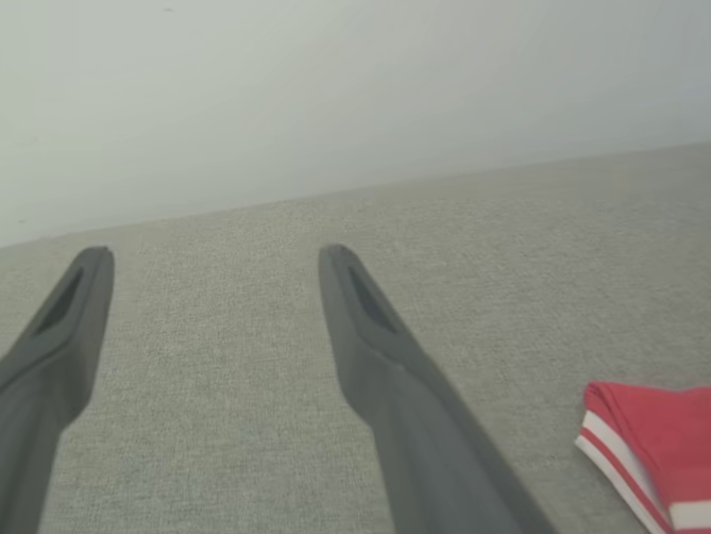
From this vantage point, how far off is the spot at pixel (175,255)? Use cm. Digits only.
39.5
Which one is closer to the lens, the spot at pixel (3,315) or the spot at pixel (596,436), in this image?
spot at pixel (596,436)
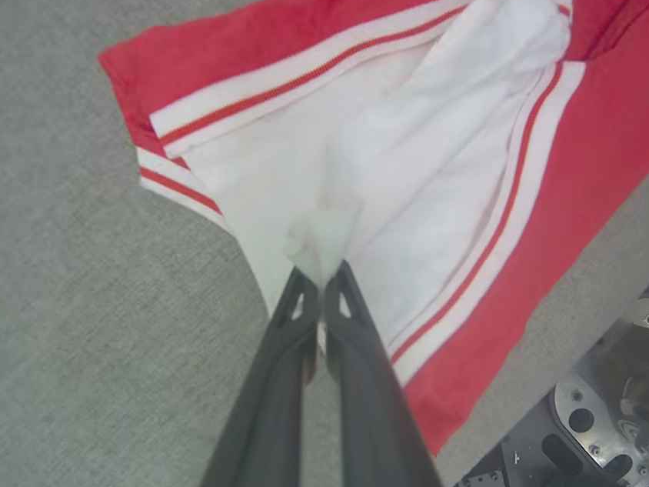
From this vantage point, how far off is the garment at (539,169)? Use cm. Digits only.
16.5
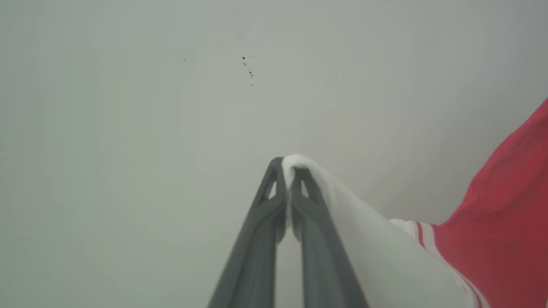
From this vantage point, how far off is the spot at pixel (226,35)? Use cm. Digits only.
41.7
